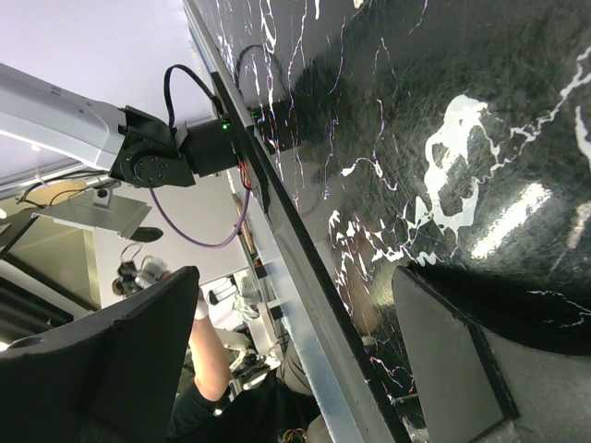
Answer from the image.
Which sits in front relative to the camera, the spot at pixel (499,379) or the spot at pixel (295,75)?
It looks like the spot at pixel (499,379) is nearer.
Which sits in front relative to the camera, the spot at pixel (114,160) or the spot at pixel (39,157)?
It looks like the spot at pixel (114,160) is nearer.
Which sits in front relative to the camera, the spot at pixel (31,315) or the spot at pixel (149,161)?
It looks like the spot at pixel (149,161) is nearer.
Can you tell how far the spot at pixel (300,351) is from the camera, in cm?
The depth is 69.7 centimeters.
